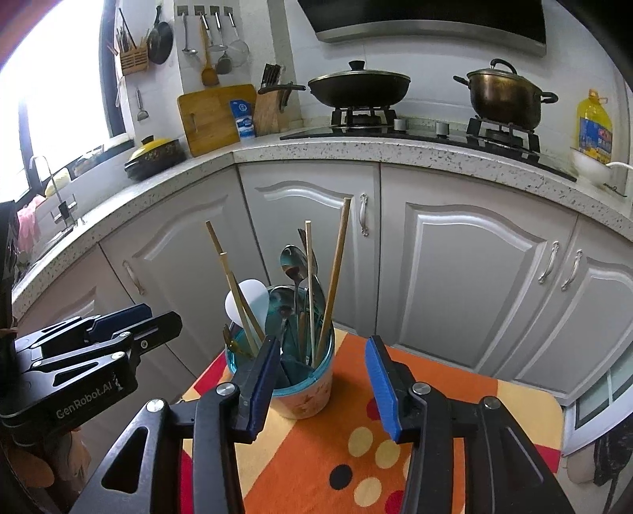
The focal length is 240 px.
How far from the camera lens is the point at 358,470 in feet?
0.740

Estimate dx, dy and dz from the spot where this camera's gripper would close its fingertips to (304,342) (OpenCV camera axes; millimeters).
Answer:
(-18, 38, 159)

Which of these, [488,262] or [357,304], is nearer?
[488,262]

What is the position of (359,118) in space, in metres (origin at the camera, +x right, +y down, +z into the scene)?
(0.126, -0.500, 0.626)

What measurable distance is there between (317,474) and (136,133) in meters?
1.290

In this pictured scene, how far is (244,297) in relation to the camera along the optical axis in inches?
10.07

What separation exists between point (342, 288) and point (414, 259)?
0.268 meters

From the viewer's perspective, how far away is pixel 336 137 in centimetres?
50.6

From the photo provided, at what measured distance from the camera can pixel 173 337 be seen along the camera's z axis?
0.460ft

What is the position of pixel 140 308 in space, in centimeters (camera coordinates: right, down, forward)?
(-14.2, 2.2, 15.7)

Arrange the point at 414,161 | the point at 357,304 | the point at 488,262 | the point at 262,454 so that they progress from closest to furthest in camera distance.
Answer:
the point at 262,454, the point at 414,161, the point at 488,262, the point at 357,304

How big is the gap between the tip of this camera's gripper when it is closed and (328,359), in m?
0.110

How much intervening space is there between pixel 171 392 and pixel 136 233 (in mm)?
536

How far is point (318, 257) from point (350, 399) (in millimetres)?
483

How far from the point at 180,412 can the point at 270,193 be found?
681 millimetres

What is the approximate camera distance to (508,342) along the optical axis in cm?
51.1

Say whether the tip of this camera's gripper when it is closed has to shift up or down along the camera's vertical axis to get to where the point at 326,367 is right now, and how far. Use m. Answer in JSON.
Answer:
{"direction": "down", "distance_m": 0.047}

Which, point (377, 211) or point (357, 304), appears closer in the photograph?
point (377, 211)

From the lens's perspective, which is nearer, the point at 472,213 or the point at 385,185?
the point at 472,213

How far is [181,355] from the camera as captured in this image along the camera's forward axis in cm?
67.8

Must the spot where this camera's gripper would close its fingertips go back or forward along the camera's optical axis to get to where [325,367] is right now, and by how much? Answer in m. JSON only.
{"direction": "forward", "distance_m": 0.096}

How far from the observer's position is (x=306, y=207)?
63.5cm

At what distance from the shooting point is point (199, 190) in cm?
59.2

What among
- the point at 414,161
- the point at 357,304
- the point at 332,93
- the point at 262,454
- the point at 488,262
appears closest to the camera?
the point at 262,454

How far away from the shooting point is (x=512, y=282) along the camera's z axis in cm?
42.3

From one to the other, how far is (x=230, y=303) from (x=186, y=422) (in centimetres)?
19.7

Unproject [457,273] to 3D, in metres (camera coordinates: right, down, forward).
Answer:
(0.321, -0.017, 0.501)
